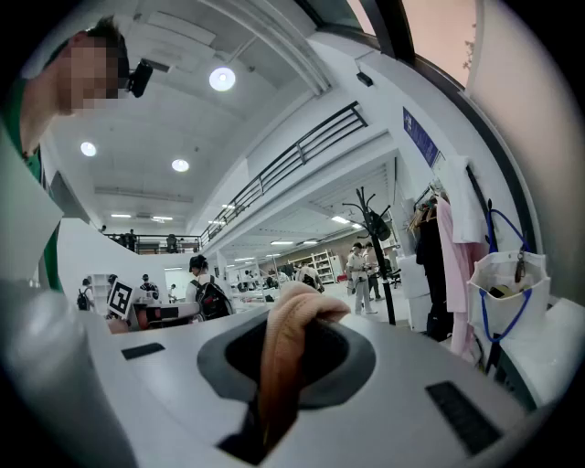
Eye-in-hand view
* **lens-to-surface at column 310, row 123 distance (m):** 2.5
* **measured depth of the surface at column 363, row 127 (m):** 1.8
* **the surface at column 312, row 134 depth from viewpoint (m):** 2.4
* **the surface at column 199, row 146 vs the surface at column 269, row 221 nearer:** surface at column 269, row 221
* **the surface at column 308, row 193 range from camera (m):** 2.2
